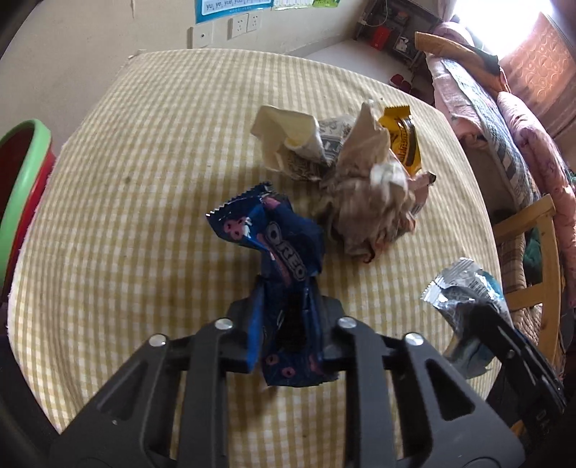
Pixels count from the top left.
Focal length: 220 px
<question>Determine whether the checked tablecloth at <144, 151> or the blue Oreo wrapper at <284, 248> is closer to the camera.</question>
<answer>The blue Oreo wrapper.</answer>
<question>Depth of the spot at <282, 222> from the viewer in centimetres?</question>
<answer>11.4 centimetres.</answer>
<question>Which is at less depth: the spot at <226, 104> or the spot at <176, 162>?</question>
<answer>The spot at <176, 162>.</answer>
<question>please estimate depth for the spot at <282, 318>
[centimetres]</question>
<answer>10.6 centimetres.</answer>
